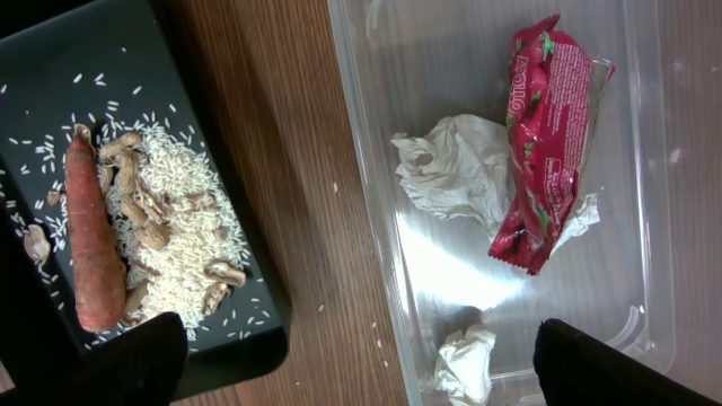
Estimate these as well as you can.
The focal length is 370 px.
<question>How far the fingers are from the red wrapper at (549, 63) in mm?</question>
<answer>178 mm.</answer>
<question>The white tissue at (463, 378) is the target. How far do I shift sideways and vertically to align in mm?</question>
<answer>67 mm right, 137 mm down.</answer>
<question>In gripper-forward terms, how far away is the white tissue at (463, 378) from the tips in mm?</question>
<answer>94 mm.</answer>
